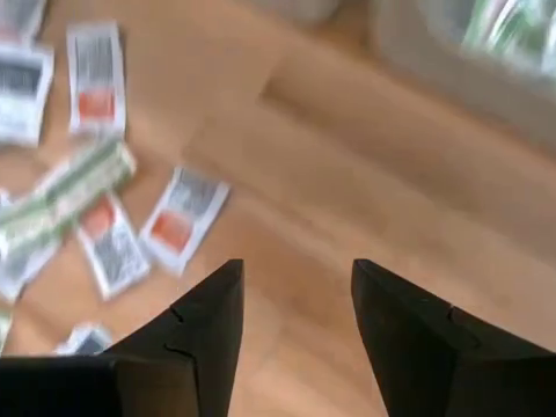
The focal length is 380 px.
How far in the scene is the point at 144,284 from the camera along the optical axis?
20.6 centimetres

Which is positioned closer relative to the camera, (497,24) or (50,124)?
(497,24)

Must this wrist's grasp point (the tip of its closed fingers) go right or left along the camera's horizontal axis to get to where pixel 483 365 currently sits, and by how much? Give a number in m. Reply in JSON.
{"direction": "right", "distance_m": 0.021}

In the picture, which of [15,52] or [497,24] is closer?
[497,24]

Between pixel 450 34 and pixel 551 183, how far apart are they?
0.305ft

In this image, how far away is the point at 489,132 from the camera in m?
0.20

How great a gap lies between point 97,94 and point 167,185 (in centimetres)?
6.7

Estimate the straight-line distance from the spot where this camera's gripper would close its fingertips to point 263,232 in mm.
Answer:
95

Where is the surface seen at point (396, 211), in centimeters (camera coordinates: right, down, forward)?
(6.2, 0.2, 19.9)

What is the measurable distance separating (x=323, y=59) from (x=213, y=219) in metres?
0.10

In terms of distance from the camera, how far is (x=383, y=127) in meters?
0.20

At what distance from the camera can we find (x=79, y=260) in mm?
208

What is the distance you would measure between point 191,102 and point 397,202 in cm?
12.5

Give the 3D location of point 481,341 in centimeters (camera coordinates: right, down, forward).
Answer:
(3.3, 2.1, 6.1)

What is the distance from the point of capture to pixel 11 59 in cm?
21.0

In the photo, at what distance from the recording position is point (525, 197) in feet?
0.64

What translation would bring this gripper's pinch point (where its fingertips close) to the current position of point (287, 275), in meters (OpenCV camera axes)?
(-0.003, 0.017, 0.092)

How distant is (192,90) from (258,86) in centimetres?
3.7

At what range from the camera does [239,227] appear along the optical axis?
204 mm

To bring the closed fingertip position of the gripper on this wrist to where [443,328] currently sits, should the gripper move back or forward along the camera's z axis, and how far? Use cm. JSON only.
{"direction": "back", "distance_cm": 4.4}

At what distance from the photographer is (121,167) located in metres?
0.20

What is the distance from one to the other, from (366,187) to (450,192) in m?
0.04

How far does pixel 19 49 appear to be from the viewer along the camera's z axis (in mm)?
211

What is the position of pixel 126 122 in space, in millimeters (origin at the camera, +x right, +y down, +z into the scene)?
(-86, -49, 209)
